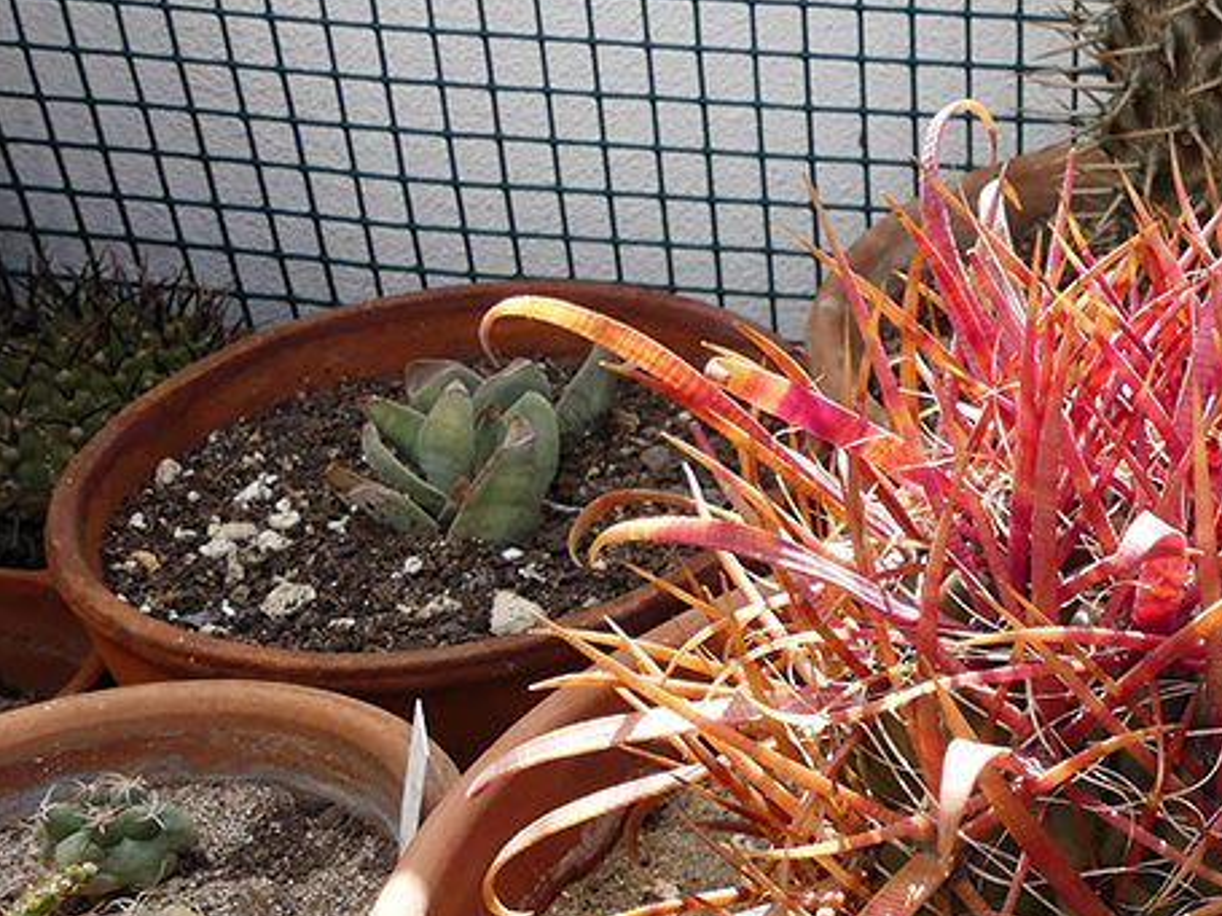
> Which is more close to camera, the pot rim @ <259, 355> or the point at <299, 831>? Use a full sentence.
Looking at the pot rim @ <259, 355> and the point at <299, 831>, what sits nearer the lens is the point at <299, 831>.
> Give the depth of the point at <52, 218> relative to the camera. Use a full sentence.
The range from the camera to the point at <52, 218> is 92.2 cm.
> The point at <98, 500>: more than 40 cm from the lens or not?
yes
> So how far away from us is the point at <753, 243> in this picture? Use a full sentence.
Along the camera's viewing axis, the point at <753, 243> is 90.4 cm out.
